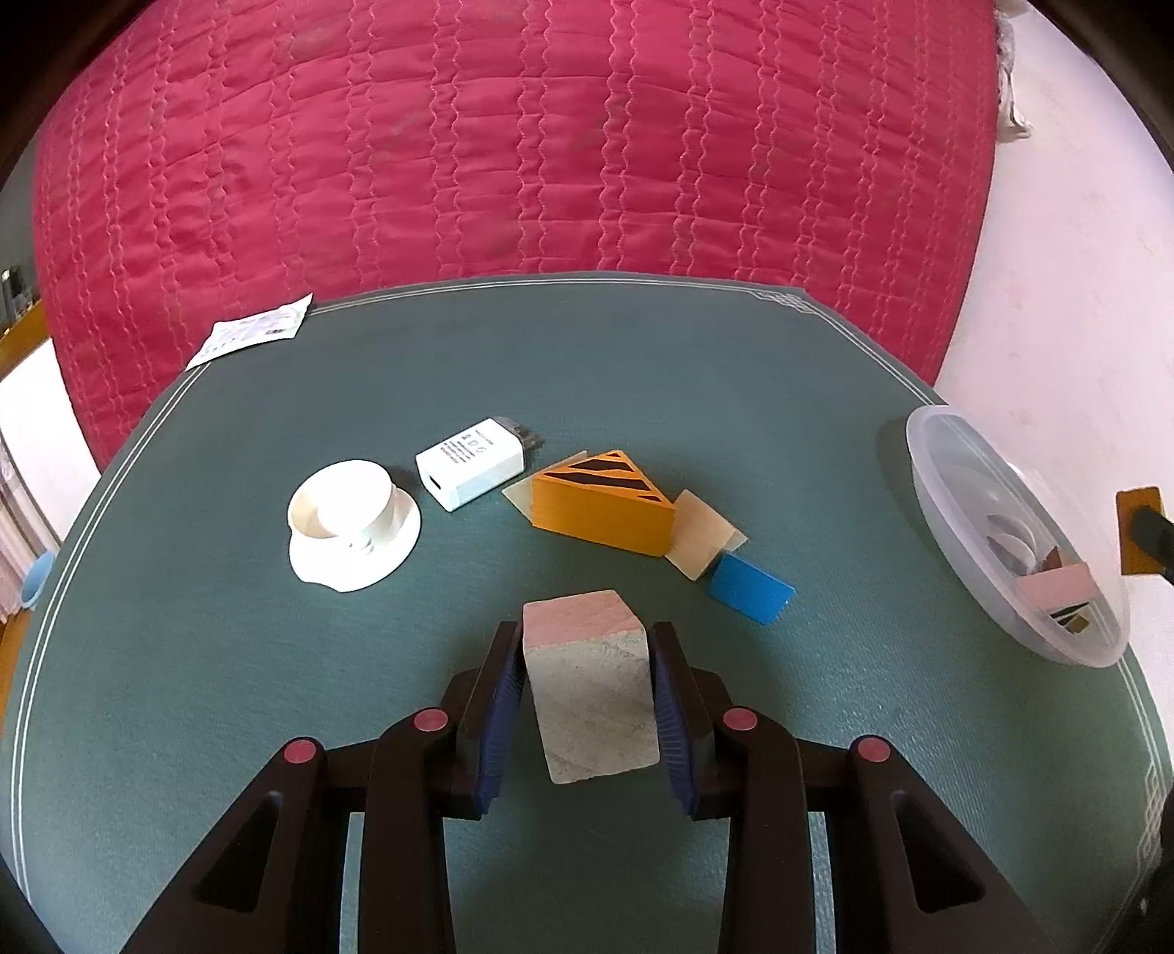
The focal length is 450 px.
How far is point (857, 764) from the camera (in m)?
0.06
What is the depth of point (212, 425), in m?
0.25
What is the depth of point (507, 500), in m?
0.21
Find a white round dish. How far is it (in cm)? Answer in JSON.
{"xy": [356, 525], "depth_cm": 16.2}
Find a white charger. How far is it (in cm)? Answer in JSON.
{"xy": [474, 470], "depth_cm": 19.4}
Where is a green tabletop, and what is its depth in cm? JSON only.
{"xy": [221, 698], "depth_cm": 12.3}
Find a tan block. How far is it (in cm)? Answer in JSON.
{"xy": [701, 540], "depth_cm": 18.2}
